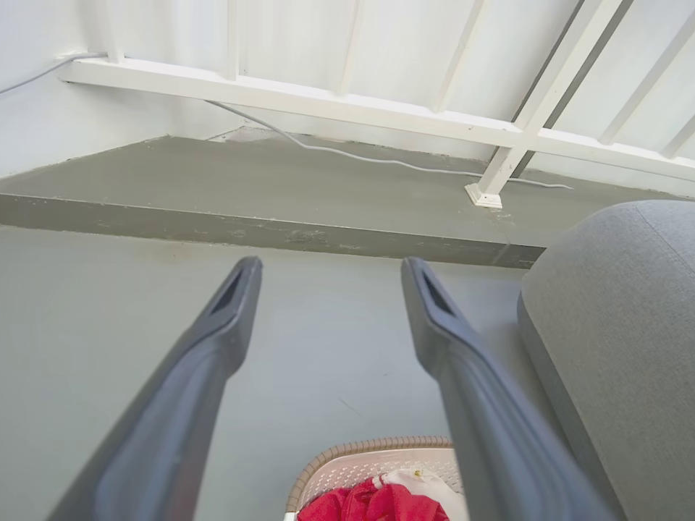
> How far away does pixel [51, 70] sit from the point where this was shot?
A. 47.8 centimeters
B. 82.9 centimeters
A
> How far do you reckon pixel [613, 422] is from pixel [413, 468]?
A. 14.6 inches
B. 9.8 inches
B
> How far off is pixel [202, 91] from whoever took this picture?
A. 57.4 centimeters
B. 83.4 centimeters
A
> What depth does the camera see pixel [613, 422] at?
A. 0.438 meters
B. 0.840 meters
A
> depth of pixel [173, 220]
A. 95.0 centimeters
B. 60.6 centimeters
B
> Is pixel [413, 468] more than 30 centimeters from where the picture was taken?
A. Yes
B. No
A
